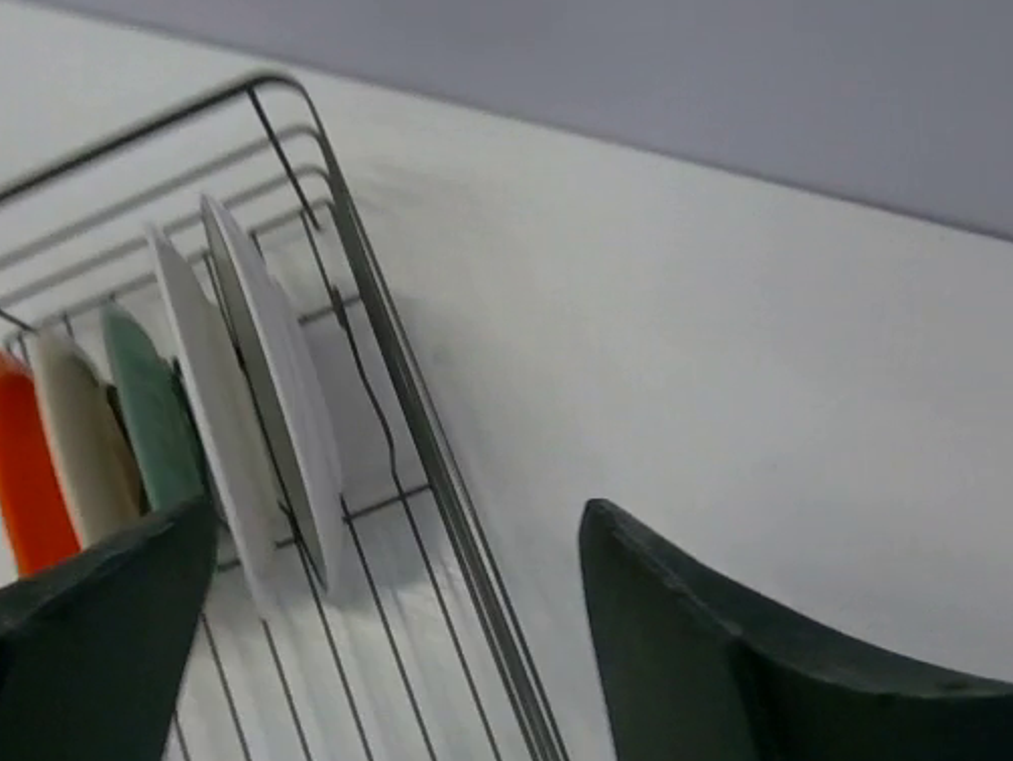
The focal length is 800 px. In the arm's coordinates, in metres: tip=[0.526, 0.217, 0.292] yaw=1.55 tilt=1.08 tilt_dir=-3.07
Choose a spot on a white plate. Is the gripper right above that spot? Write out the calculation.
White plate: pixel (214, 380)
Spot straight below the gripper: (500, 557)
Offset right in the image ≈ -0.095 m
Offset up in the image ≈ 0.061 m
Image right, in the arm's axes = (cos(yaw), sin(yaw)) = (cos(1.55), sin(1.55)) = (0.021, 1.000)
Image up, in the arm's axes = (-sin(yaw), cos(yaw)) = (-1.000, 0.021)
Move = offset right × image right + offset up × image up = -0.095 × (0.021, 1.000) + 0.061 × (-1.000, 0.021) = (-0.063, -0.094) m
Goal = tip + move = (0.526, 0.217) + (-0.063, -0.094) = (0.463, 0.123) m
Length of the move = √((-0.063)² + (-0.094)²) = 0.113 m
Lined up (within 0.02 m)? 0.113 ≥ 0.02, so no
